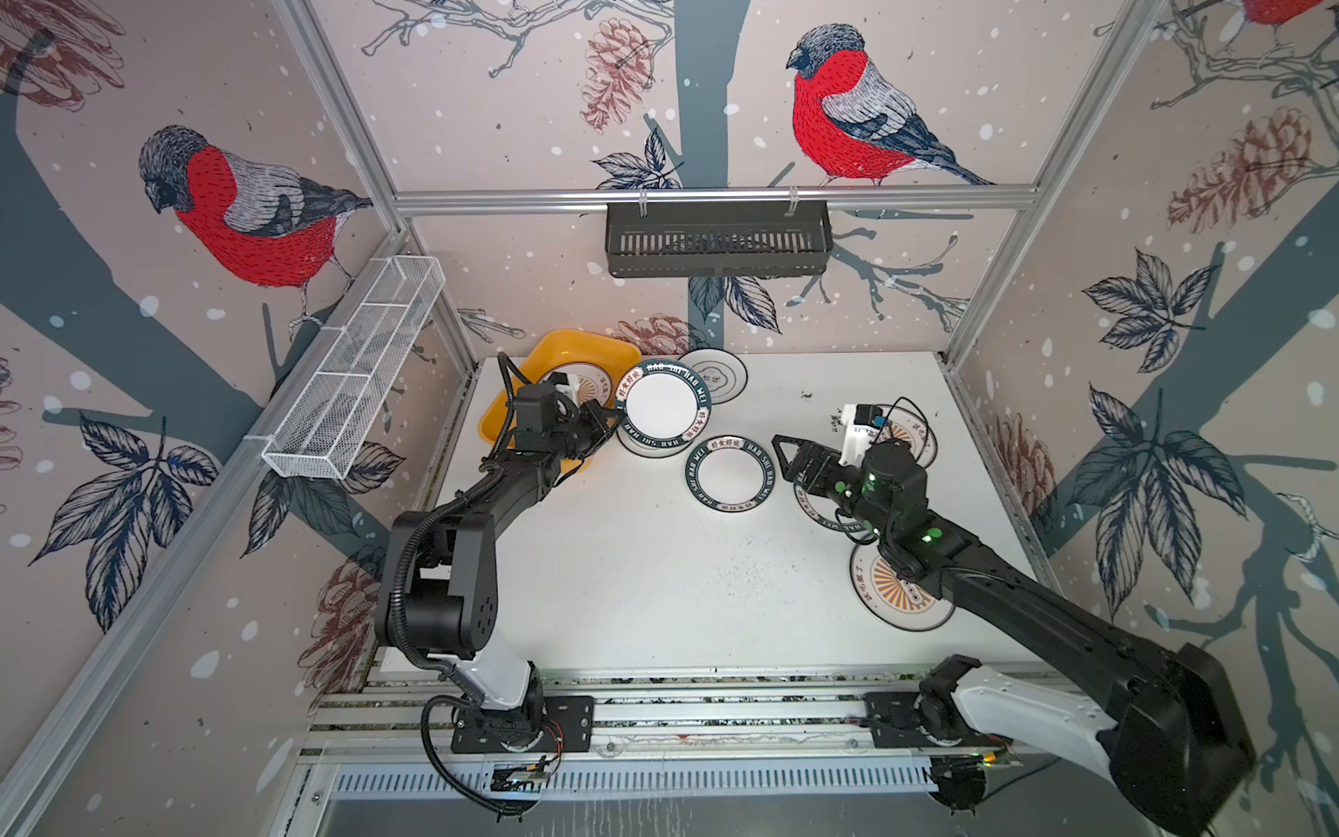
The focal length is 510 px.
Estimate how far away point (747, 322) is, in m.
1.207
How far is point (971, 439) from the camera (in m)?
1.086
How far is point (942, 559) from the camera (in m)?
0.569
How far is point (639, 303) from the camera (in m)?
1.153
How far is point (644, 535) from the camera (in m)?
0.944
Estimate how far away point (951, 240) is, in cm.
103.8
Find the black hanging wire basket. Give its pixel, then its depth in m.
(795, 238), 0.957 m
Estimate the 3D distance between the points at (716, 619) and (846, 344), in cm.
73.1
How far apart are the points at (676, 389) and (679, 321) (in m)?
0.292
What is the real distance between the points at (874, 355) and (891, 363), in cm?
4.4
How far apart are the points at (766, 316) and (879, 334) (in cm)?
28.2
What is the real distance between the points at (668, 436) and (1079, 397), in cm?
68.4
